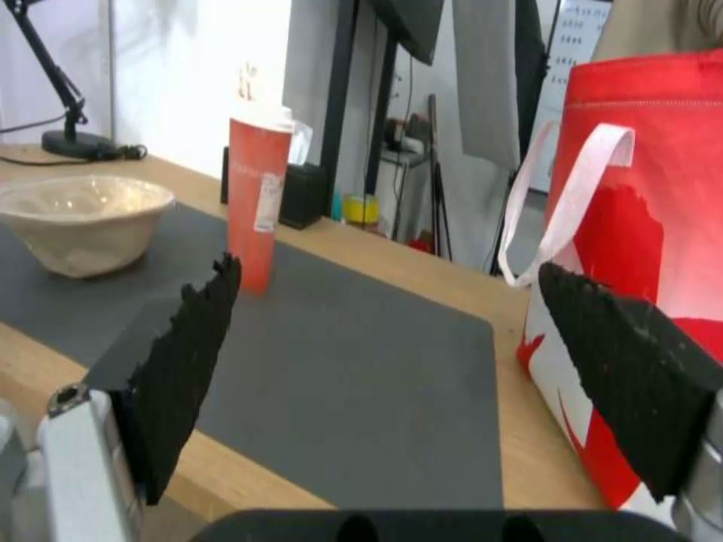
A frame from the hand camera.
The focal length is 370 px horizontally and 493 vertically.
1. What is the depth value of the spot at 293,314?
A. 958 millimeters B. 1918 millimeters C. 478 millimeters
C
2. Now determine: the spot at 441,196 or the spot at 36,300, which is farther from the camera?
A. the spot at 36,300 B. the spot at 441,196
B
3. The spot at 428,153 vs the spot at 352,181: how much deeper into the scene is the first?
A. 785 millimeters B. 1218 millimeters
B
